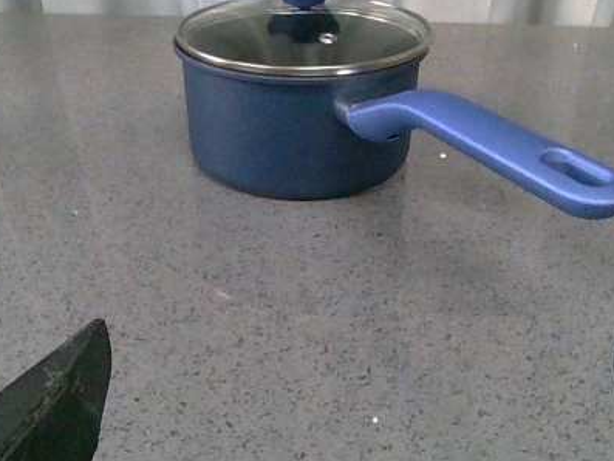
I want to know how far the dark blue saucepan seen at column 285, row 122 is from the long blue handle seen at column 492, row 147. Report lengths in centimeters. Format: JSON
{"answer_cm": 14}
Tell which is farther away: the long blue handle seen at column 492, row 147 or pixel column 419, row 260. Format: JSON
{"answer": "pixel column 419, row 260"}
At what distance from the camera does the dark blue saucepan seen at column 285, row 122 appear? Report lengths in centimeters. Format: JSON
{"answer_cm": 36}
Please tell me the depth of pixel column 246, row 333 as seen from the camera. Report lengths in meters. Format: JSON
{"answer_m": 0.29}
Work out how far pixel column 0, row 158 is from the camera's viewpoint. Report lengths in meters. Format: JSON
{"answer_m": 0.44}
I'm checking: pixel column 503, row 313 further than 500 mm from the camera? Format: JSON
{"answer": false}
